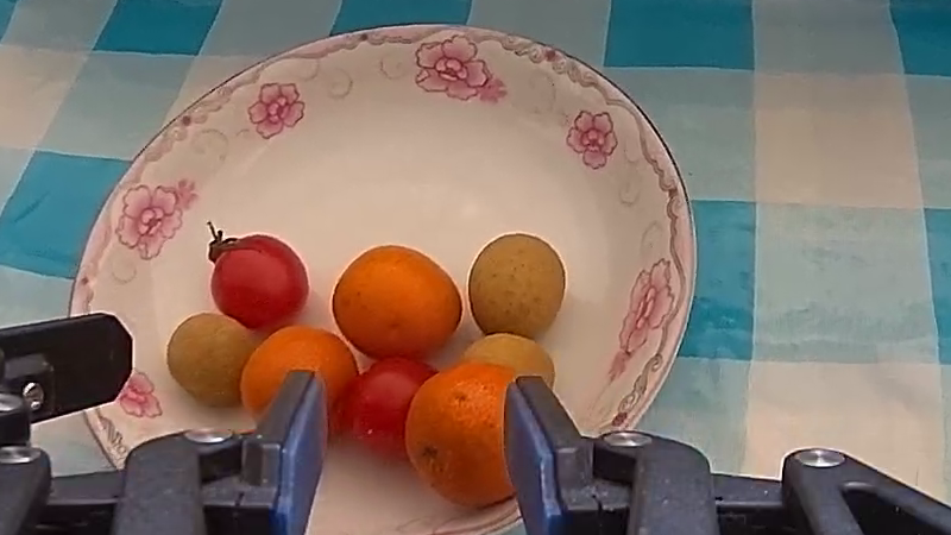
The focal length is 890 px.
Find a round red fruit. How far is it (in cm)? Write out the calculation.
Location: (259, 284)
Edges: (211, 275), (308, 289)
Size in pixels = sqrt((308 - 211)^2 + (289 - 275)^2) = 98 px
True size: about 2.9 cm
Depth = focal length * true size / size in pixels = 890 * 2.9 / 98 = 26.3 cm
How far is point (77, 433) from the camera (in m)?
0.26
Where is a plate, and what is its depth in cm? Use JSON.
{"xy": [445, 139], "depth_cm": 29.3}
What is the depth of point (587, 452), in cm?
10.4
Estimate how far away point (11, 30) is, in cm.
39.1
